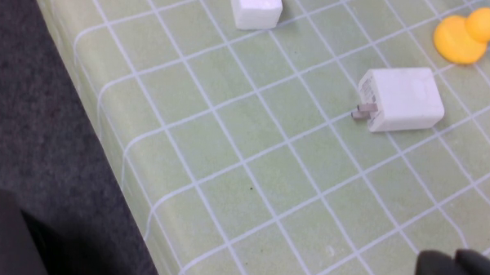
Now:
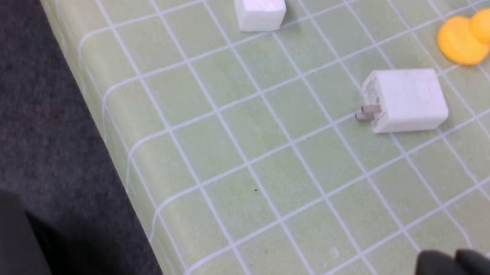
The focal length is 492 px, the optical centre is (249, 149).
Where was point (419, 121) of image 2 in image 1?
[415, 120]
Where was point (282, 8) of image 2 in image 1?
[279, 6]
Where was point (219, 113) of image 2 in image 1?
[215, 111]
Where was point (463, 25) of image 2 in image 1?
[459, 24]
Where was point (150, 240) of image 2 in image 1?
[145, 238]
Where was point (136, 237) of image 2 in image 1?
[132, 236]
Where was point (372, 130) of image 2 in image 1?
[368, 129]
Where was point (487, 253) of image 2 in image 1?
[483, 252]
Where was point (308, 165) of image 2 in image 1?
[304, 163]
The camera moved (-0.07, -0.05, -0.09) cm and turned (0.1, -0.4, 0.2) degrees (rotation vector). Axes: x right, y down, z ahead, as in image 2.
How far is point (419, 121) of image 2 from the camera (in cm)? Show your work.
Match in image 1: (415, 120)
Lens distortion: small
Corrected for the turn = (415, 120) rotated by (-0.1, 0.4, -0.2) degrees = (419, 120)
Disparity in y = 120 - 121 = -1 px, too small to triangulate
Depth by eye ≈ 37.4 cm
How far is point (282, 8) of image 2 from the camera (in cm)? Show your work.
Match in image 1: (279, 6)
Lens distortion: small
Corrected for the turn = (279, 6) rotated by (-0.1, 0.4, -0.2) degrees = (282, 7)
Disparity in y = 7 - 8 = -1 px, too small to triangulate
Depth by eye ≈ 38.6 cm
